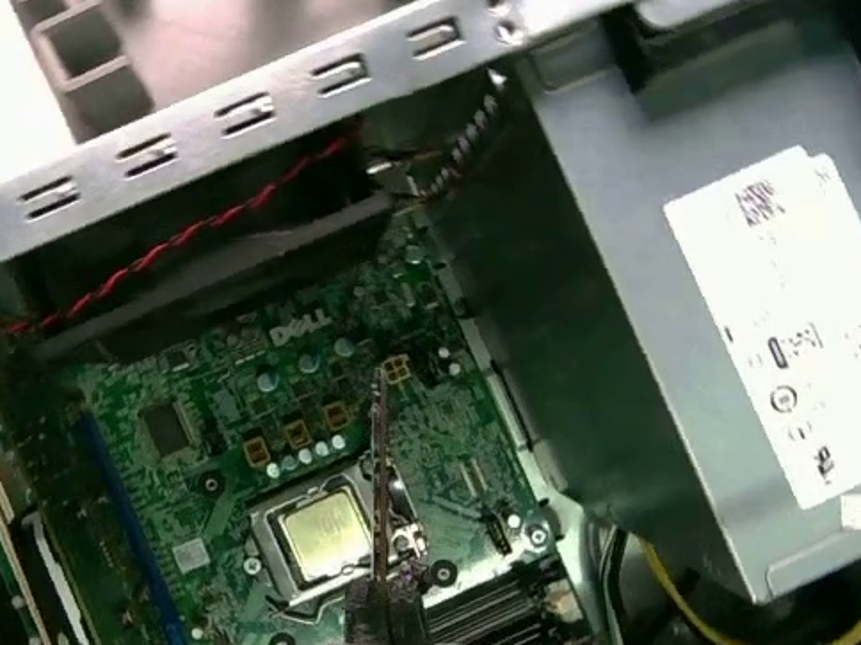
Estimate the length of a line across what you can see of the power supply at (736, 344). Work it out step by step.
Real span ≈ 13.6 cm
Edge pixels: (609, 36), (830, 572)
Span in the image = sqrt((830 - 609)^2 + (572 - 36)^2) = 580 px
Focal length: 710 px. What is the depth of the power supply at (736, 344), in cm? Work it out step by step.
Depth = focal length * real span / span in the image = 710 * 13.6 / 580 = 16.6 cm
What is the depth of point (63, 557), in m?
0.227
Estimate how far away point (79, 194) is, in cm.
14.5
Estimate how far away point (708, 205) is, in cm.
16.5
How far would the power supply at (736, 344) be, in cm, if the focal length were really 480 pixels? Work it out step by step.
Depth = focal length * real span / span in the image = 480 * 13.6 / 580 = 11.3 cm
